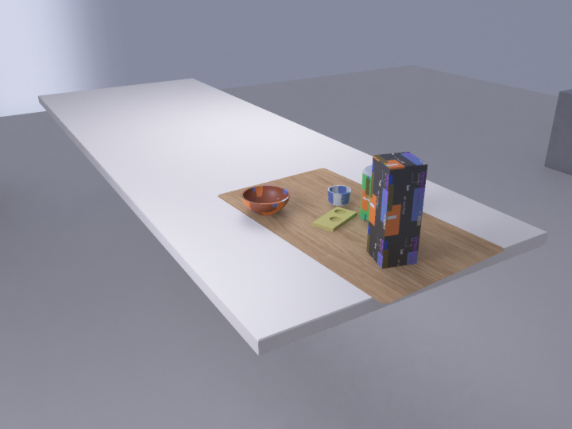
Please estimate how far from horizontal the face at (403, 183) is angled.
90°
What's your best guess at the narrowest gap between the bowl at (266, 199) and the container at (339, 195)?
9.5 cm
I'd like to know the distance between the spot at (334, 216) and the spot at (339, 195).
7.6 cm
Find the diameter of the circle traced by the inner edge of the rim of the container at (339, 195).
4.6 cm
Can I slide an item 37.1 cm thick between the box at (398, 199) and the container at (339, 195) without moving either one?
No
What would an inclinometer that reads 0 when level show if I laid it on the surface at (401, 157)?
0°
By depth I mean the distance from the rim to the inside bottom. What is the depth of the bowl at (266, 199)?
3.7 cm
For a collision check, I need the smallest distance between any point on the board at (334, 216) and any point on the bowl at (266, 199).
7.4 cm
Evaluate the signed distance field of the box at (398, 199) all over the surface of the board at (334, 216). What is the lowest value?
9.9 cm
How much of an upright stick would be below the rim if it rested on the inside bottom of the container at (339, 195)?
2.5 cm
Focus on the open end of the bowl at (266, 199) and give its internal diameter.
9.7 cm
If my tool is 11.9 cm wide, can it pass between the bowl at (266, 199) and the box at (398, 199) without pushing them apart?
Yes
